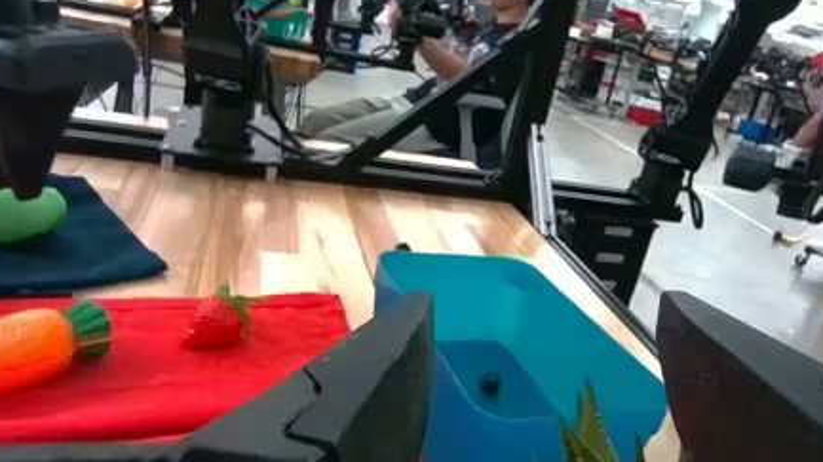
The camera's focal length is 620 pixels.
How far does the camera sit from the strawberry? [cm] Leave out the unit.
39.5
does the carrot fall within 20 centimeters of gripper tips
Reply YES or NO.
NO.
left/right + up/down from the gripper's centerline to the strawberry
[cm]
left by 19.4, down by 14.7
